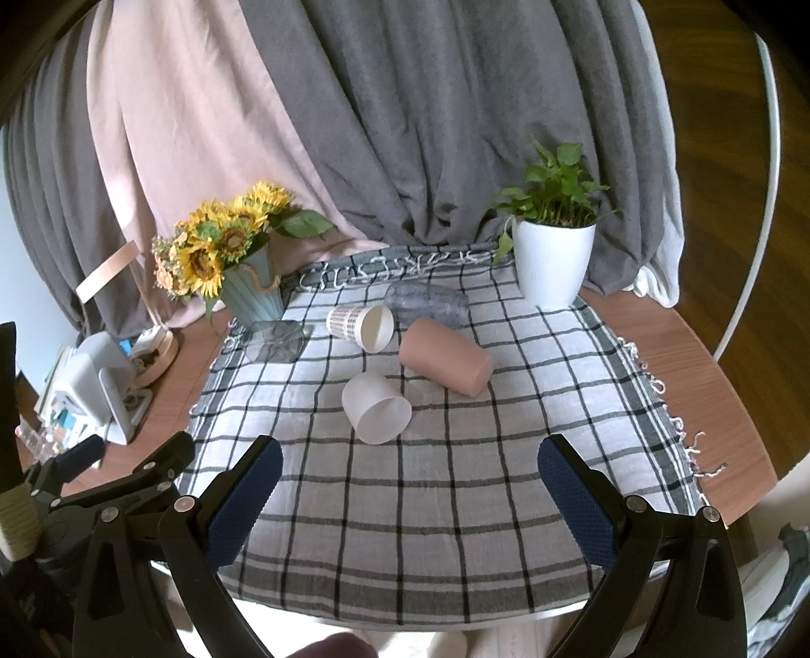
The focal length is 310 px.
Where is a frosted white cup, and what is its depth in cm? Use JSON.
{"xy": [378, 412], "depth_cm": 32.6}
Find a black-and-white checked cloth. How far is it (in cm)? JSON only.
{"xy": [437, 526], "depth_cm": 26.8}
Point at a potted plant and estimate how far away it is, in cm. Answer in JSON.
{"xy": [552, 215], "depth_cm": 42.3}
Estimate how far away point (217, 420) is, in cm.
41.0
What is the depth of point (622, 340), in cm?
39.8
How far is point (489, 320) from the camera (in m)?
0.48
